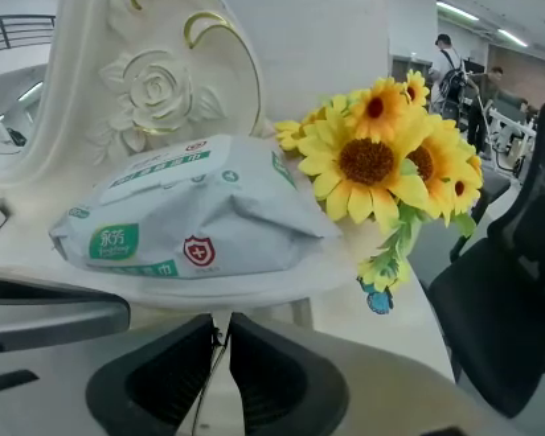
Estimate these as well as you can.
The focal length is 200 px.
Q: Where along the depth axis is the point at x=185, y=168, counting from the camera? Measure in cm.
A: 10.0 cm
Q: Work out how far the point at x=87, y=105 is from the point at x=222, y=65. Measure in cm.
A: 13.5 cm
Q: The point at x=197, y=144 is less than 20 cm from camera, true? Reply YES or NO.
A: YES
Q: How much depth separates the point at x=121, y=186 from the point at x=222, y=65? Measure in cm.
A: 2.9 cm
Q: Between the point at x=121, y=186 and the point at x=197, y=144, how far is it? Measure in cm.
A: 6.1 cm
